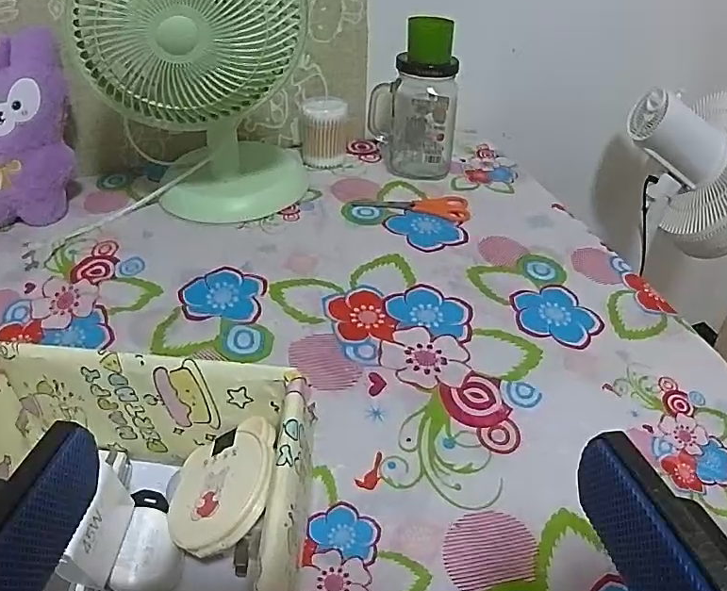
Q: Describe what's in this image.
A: A gripper's two blue-padded fingers reach over a table with a flowery cloth, which holds a fan, a glass jar, a plush toy, scissors and a box of small items.
Q: Find the difference in distance from the camera, the spot at pixel [69, 61] versus the spot at pixel [228, 410]. Report lengths in cm.
A: 27.9
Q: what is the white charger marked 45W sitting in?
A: the pale yellow patterned box
Q: Check whether the distance from the camera to the floral-clothed worktop at [422, 318] is below 70 centimeters. Reply YES or NO.
A: YES
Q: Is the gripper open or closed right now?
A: It's open, with the fingers wide apart.
Q: Estimate the camera's range to the spot at pixel [646, 41]. Report lengths in cm.
A: 81.6
Q: What depth would a depth sensor at the camera report for the spot at pixel [482, 66] in cm?
A: 76.1
